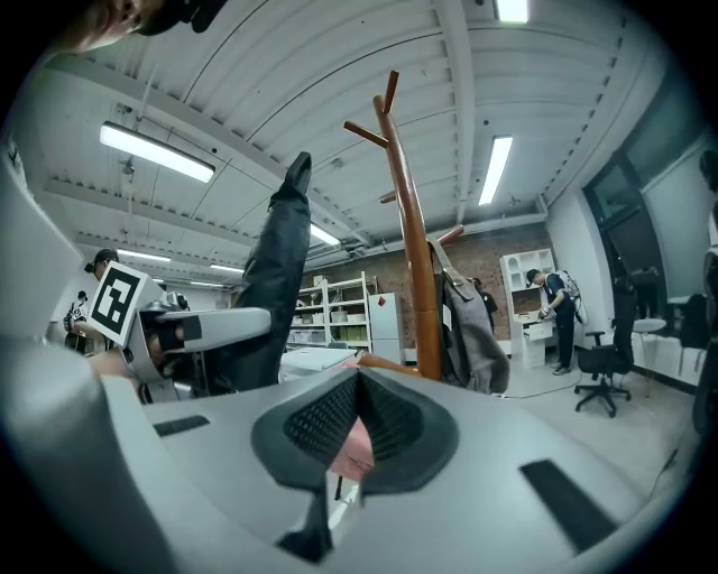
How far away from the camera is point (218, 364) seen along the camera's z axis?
121 millimetres

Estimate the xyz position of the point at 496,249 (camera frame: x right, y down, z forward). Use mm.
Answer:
(2478, -653, 2543)

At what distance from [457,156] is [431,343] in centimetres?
228.1

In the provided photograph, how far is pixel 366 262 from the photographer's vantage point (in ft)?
12.268

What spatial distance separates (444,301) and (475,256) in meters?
3.253

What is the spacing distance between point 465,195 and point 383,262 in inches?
79.58

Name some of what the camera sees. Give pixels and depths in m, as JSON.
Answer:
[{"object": "rack", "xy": [412, 259], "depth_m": 0.203}, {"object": "umbrella", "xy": [268, 285], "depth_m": 0.153}, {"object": "garment", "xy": [471, 331], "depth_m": 0.154}]

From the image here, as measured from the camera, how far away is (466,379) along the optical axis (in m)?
0.152

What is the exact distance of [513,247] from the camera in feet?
7.828

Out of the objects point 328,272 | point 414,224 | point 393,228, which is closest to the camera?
point 414,224

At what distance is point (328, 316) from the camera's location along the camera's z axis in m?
3.365

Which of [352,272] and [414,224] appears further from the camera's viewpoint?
[352,272]

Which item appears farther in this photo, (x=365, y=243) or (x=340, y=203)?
(x=365, y=243)

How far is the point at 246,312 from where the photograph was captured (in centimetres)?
12.2

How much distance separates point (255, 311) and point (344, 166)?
2055mm

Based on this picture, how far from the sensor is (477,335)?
0.152 metres

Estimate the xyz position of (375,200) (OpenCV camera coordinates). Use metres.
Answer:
(0.227, -1.249, 2.310)

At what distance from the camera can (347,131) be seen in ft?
4.051
